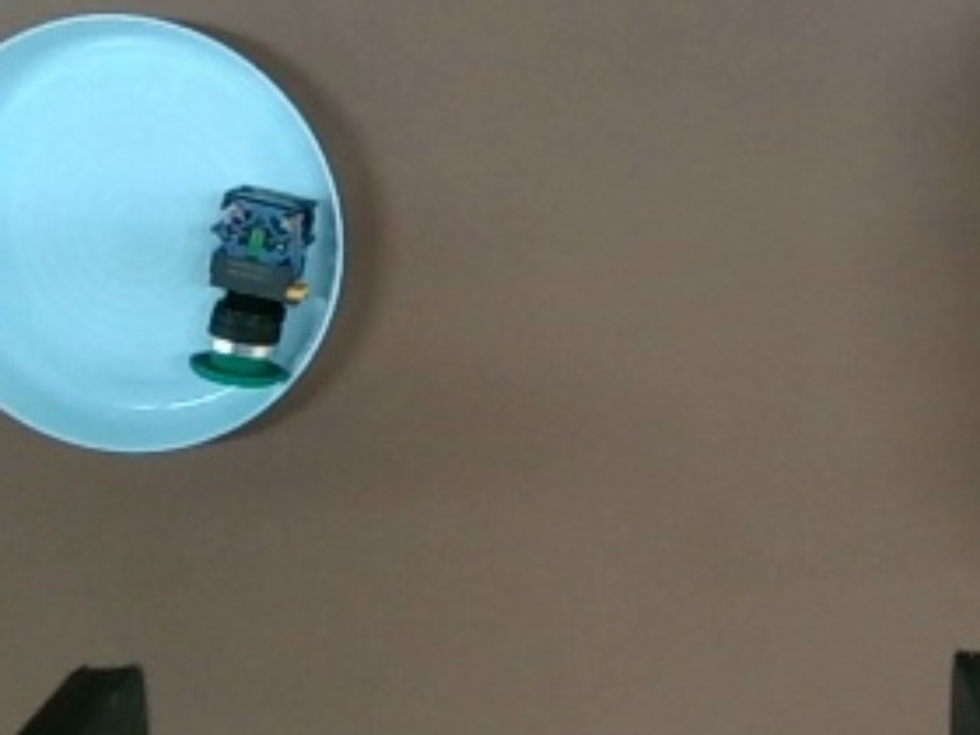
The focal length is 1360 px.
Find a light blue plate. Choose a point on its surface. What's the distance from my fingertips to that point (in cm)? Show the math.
Where the fingertips would meet: at (559, 682), depth: about 16.4 cm
Light blue plate: at (78, 232), depth: about 57.9 cm
Ahead = object depth - fingertip depth = 57.9 - 16.4 = 41.5 cm
Right of the fingertips: about -23.2 cm
Down from the fingertips: about -3.5 cm
Total distance = sqrt(ahead^2 + right^2 + down^2) = sqrt(41.5^2 + (-23.2)^2 + (-3.5)^2) = 47.7 cm
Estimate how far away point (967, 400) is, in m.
0.581
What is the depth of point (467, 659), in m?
0.604
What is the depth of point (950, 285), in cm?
57.4
